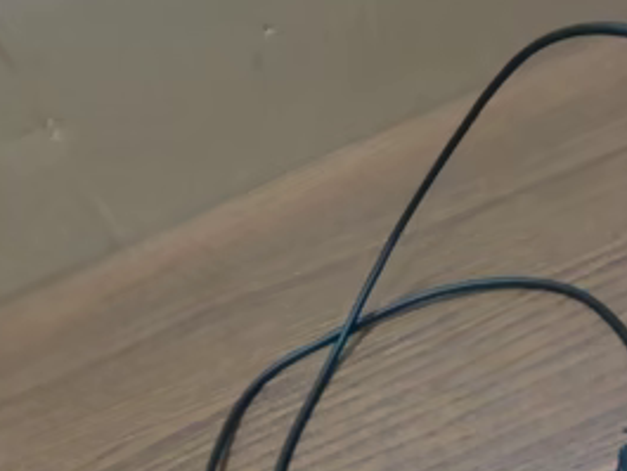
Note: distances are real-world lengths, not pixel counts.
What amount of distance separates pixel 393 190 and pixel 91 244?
27.6cm

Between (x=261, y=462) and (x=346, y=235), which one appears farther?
(x=346, y=235)

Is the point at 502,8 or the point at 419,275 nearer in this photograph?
the point at 419,275

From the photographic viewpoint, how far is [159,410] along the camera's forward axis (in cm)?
44.0

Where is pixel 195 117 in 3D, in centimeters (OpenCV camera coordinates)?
(-9.6, -9.6, 61.4)

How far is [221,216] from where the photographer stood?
626mm

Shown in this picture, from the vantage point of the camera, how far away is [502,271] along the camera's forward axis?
42.3 cm

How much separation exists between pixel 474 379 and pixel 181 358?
0.628ft

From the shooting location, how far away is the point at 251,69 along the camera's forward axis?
1.974 feet

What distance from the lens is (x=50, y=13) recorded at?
56.6cm

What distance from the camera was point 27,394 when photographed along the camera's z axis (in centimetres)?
51.6

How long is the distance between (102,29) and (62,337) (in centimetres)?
23.7

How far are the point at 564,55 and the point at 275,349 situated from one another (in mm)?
340

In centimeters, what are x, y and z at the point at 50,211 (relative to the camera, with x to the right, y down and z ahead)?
(-22.5, -2.0, 63.8)

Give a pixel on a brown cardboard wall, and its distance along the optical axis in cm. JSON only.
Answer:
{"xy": [83, 15], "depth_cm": 57.0}

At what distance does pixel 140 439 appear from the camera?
0.42 m

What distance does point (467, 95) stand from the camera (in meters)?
0.62

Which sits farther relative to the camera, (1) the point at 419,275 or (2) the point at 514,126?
(2) the point at 514,126
